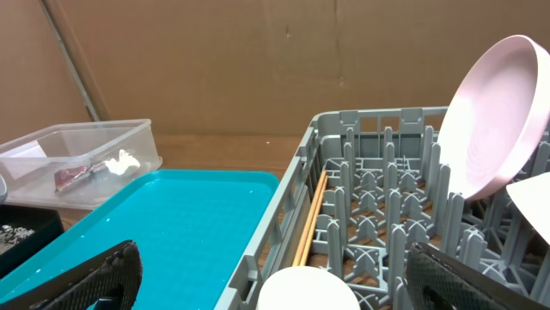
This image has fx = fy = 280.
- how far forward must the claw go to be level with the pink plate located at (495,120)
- 8.8 inches
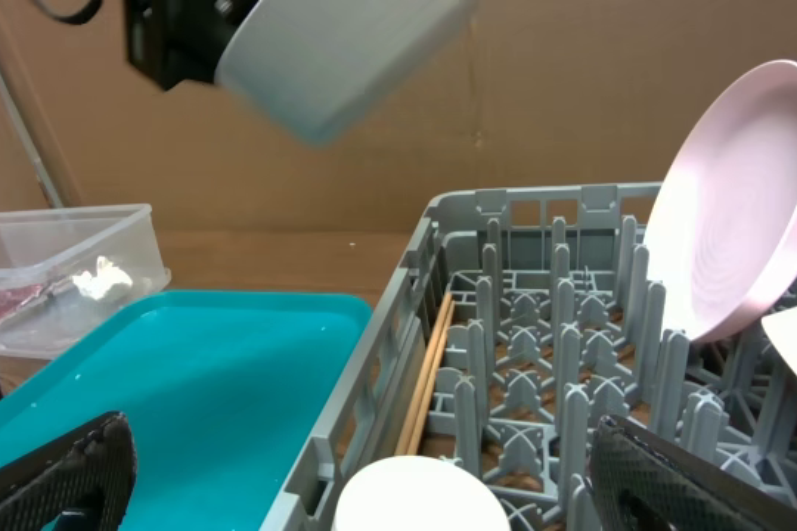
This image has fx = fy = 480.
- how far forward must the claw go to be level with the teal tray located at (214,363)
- 11.6 inches
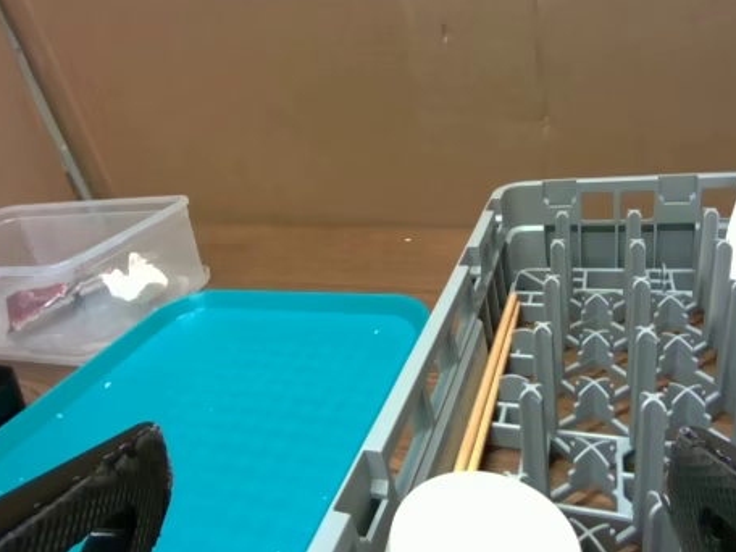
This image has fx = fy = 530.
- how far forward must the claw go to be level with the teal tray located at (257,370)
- 11.6 inches
